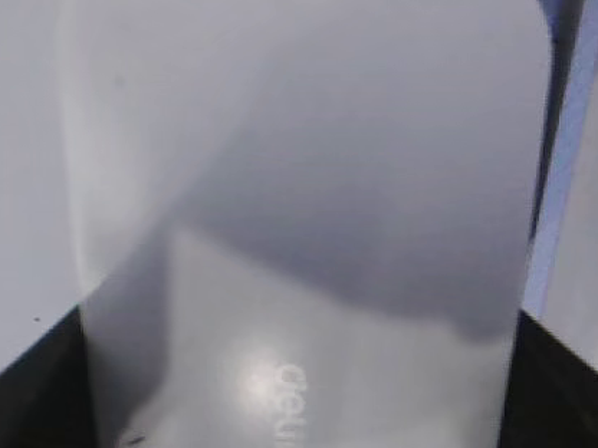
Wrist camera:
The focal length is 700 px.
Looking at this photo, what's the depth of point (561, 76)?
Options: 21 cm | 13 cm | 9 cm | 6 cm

13 cm

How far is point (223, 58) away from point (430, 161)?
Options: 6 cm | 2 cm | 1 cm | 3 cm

3 cm

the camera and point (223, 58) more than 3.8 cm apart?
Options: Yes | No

Yes

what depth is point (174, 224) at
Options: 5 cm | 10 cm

10 cm

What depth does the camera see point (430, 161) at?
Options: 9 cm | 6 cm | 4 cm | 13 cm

9 cm

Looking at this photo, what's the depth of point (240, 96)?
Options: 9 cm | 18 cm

9 cm

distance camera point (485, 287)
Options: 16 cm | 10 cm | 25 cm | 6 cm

10 cm

